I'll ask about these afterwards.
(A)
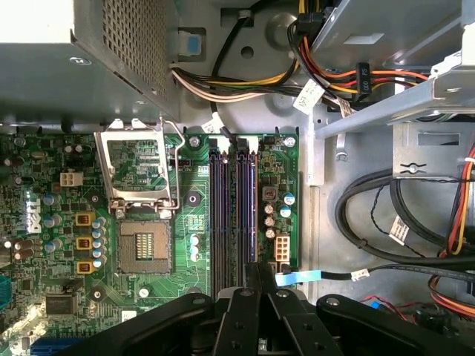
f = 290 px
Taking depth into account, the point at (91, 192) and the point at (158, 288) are 3.6in apart.
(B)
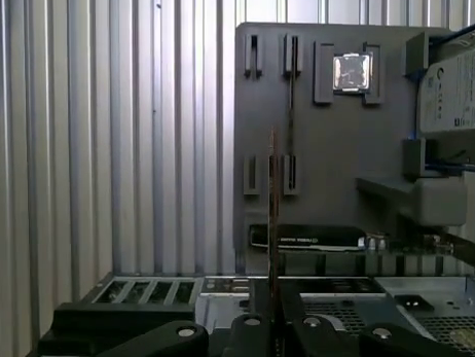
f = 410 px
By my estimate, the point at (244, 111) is 14.9in from the camera.
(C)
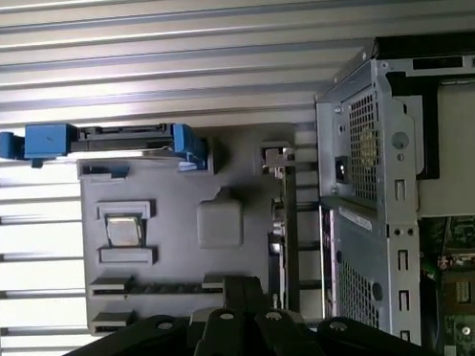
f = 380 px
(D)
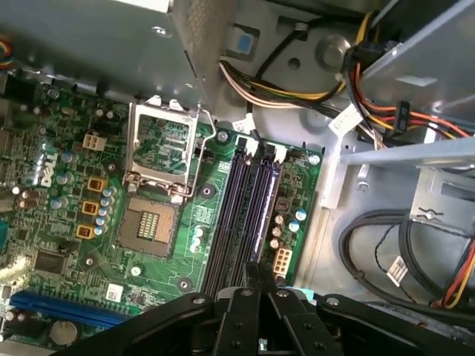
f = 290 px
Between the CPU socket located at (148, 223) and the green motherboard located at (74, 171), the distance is 2.7in.
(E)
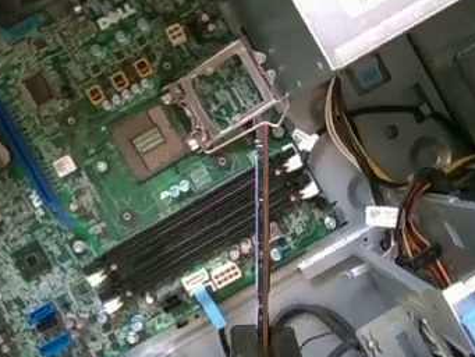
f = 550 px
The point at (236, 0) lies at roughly 13.9in from the camera.
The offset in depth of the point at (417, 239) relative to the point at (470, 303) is 4.9in.
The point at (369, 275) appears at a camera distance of 15.7in.
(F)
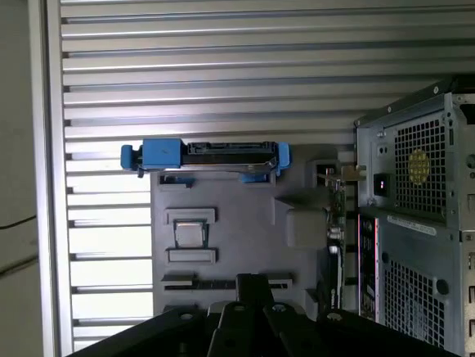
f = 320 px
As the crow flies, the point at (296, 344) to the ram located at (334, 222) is 9.3in.
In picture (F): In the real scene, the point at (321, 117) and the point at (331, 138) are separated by 1.1in, point to point.
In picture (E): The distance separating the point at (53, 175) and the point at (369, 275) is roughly 9.2in.
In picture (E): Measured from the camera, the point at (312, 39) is 9.3in away.
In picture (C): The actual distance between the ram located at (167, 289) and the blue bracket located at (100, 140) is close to 7.6in.
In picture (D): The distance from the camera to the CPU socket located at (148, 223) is 8.8in.
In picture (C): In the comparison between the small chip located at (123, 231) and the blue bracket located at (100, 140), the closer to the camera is the blue bracket.
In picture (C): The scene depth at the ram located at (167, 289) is 14.4in.
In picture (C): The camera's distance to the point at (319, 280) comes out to 15.1in.
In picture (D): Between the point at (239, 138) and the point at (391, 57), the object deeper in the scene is the point at (239, 138).
